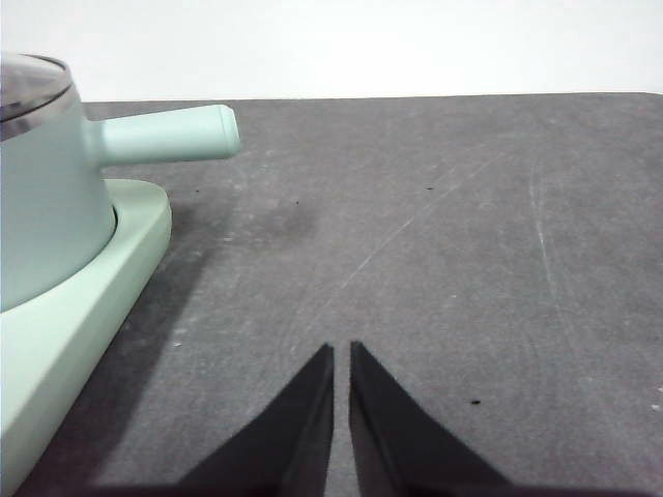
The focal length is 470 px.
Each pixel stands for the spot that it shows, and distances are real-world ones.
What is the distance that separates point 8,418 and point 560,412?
24.7 centimetres

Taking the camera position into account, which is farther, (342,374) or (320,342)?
(320,342)

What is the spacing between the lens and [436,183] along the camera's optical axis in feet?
1.48

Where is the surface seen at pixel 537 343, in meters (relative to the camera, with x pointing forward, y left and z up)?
(0.277, -0.117, -0.057)

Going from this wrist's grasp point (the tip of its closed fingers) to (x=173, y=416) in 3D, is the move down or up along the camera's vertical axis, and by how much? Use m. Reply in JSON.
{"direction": "down", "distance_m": 0.058}

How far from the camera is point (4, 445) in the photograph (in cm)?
17.5

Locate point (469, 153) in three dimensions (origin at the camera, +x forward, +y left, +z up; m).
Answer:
(0.505, -0.140, 0.101)

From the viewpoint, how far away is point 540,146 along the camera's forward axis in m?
0.51

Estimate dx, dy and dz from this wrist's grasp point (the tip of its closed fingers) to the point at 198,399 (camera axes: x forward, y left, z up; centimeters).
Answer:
(12.7, 7.6, -5.2)

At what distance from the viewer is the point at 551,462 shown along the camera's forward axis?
0.710 feet

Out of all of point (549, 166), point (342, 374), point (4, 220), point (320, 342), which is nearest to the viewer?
point (4, 220)

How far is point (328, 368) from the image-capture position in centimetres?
10.6

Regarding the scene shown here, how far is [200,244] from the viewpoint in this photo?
37.3cm

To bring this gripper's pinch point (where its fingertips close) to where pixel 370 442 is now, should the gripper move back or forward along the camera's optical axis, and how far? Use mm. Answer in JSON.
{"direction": "back", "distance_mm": 34}

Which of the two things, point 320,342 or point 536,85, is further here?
point 536,85

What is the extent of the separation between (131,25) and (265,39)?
0.18m

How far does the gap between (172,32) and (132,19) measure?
0.05 meters

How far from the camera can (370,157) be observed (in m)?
0.51

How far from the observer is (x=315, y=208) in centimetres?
41.7

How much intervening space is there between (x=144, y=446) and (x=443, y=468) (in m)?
0.20

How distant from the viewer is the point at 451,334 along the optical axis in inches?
11.21

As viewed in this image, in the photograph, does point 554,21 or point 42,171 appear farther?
point 554,21

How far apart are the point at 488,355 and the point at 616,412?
0.07m

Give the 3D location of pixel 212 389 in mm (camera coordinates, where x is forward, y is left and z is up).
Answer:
(255, 69, -78)

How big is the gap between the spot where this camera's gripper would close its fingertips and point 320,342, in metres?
0.16

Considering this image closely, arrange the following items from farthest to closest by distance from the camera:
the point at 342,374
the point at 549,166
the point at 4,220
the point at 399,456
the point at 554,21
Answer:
the point at 554,21, the point at 549,166, the point at 342,374, the point at 4,220, the point at 399,456

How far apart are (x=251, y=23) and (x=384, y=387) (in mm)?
635
